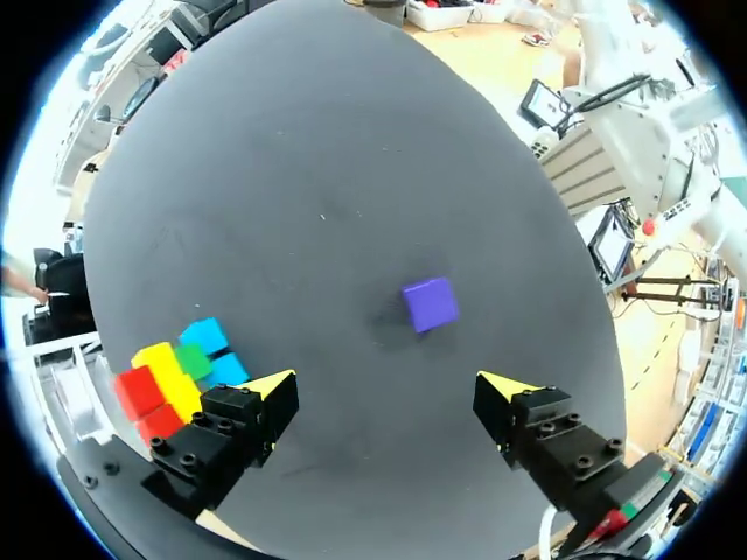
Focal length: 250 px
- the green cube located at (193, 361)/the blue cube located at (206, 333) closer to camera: green cube
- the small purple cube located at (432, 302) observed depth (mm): 155
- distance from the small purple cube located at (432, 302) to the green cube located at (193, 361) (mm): 190
